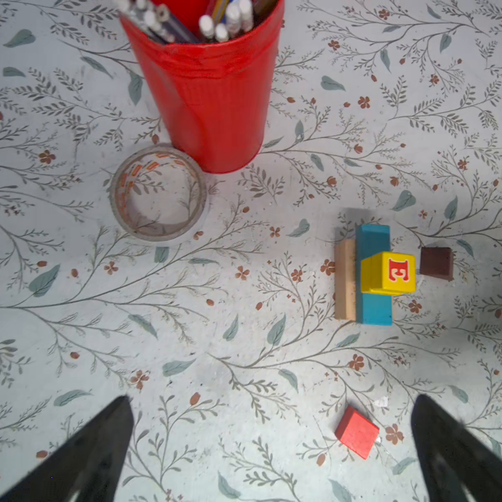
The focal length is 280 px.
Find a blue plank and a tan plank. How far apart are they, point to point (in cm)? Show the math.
Blue plank: pixel (374, 236), depth ~ 27.3 cm
Tan plank: pixel (344, 278), depth ~ 28.0 cm
Offset in the image plane ~ 4.7 cm
Depth offset = 28.0 - 27.3 = 0.7 cm
Distance = sqrt(offset in the image plane**2 + depth offset**2) = sqrt(4.7**2 + 0.7**2) = 4.8 cm
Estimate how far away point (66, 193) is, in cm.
28.5
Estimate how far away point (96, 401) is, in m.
0.257
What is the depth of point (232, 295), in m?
0.289
